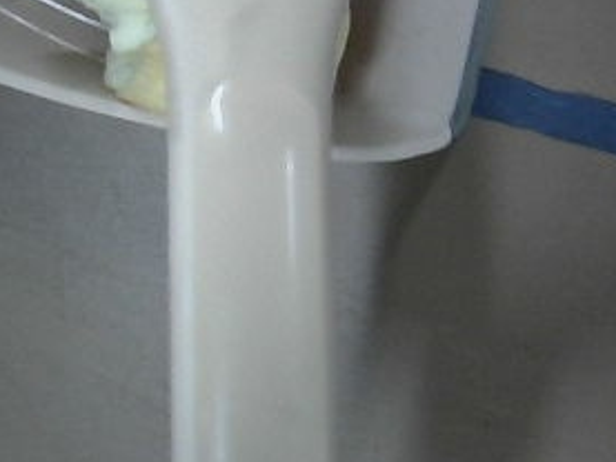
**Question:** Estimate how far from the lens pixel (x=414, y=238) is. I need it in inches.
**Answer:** around 10.1 inches

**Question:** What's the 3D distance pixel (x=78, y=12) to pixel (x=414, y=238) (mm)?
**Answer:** around 96 millimeters

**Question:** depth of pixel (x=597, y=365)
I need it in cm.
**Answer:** around 25.8 centimeters

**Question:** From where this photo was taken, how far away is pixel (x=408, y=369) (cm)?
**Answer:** around 26.2 centimeters

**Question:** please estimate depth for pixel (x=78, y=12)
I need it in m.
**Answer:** around 0.223 meters

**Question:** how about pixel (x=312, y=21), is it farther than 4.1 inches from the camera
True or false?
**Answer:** true

